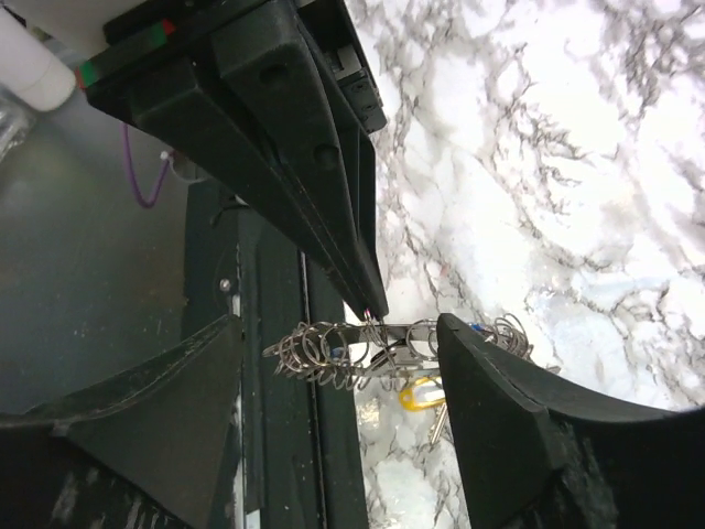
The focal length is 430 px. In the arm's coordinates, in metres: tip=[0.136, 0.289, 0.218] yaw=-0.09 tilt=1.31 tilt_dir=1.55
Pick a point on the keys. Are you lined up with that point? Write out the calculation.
Keys: pixel (421, 393)
Spot straight below the gripper: (419, 400)
Gap right in the picture ~ 0.002 m
Gap up in the picture ~ 0.005 m
Picture right, in the arm's axes = (cos(yaw), sin(yaw)) = (cos(-0.09), sin(-0.09)) = (0.996, -0.090)
Picture up, in the arm's axes = (-sin(yaw), cos(yaw)) = (0.090, 0.996)
Move = gap right * picture right + gap up * picture up = 0.002 * (0.996, -0.090) + 0.005 * (0.090, 0.996) = (0.002, 0.005) m
Target = tip + move = (0.136, 0.289) + (0.002, 0.005) = (0.138, 0.294) m
Length of the move = sqrt(0.002**2 + 0.005**2) = 0.005 m
Lined up (within 0.02 m)? 0.005 < 0.02, so yes
